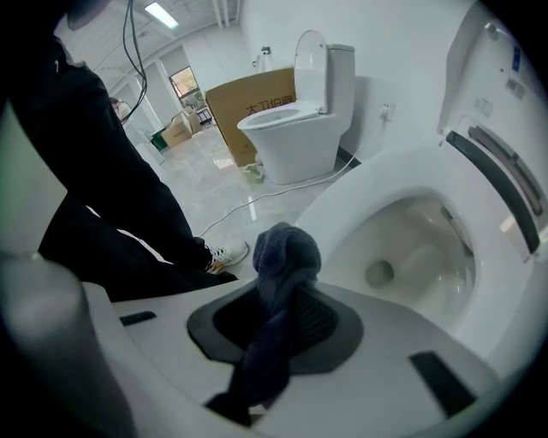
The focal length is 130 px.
Can you measure pixel 211,221 to pixel 271,263? Use mm.
802
Is the camera closer to pixel 271,263 than to pixel 274,142?
yes
Work out how much farther pixel 204,134 lies from the camera than pixel 284,199 does. Use mm.
1367
In this picture, how far from the camera is pixel 211,221? Use mm.
776
Camera distance of pixel 284,173? Use mm.
762
